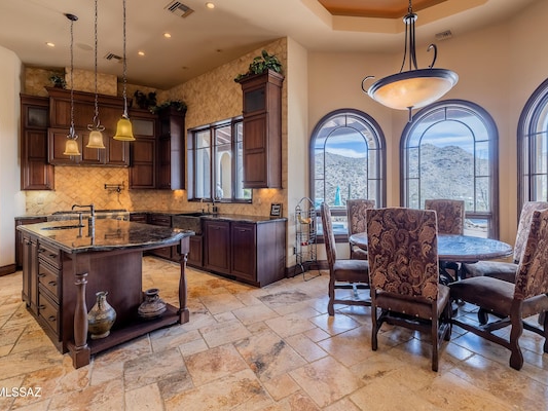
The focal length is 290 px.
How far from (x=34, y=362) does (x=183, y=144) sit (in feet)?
15.3

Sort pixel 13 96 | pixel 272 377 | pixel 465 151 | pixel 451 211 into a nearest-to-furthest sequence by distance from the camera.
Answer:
pixel 272 377
pixel 451 211
pixel 465 151
pixel 13 96

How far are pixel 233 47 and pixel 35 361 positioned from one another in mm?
4576

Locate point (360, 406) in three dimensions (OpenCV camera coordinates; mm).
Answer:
(524, 1212, 1758)

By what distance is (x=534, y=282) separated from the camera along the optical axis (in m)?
2.05

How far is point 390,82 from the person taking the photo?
2549 millimetres

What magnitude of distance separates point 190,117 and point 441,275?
5268 mm

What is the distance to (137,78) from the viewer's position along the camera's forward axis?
619cm

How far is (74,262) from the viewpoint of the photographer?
2.16m

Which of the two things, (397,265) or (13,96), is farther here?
(13,96)

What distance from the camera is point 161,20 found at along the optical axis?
13.2 feet

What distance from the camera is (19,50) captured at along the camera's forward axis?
5007 millimetres

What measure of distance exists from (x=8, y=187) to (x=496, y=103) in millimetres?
7414

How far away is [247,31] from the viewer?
4.23 metres

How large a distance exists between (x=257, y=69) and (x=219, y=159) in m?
1.90

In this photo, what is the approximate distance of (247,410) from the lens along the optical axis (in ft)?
5.75

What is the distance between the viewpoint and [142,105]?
21.2 ft

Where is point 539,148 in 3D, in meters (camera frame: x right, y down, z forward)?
(3.34, -0.72, 3.57)

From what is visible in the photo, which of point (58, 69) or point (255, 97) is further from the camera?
point (58, 69)

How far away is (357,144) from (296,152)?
1108 millimetres

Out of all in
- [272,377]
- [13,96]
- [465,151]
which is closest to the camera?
[272,377]

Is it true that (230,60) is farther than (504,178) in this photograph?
Yes

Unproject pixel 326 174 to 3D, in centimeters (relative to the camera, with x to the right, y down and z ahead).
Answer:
(89, -53, 492)
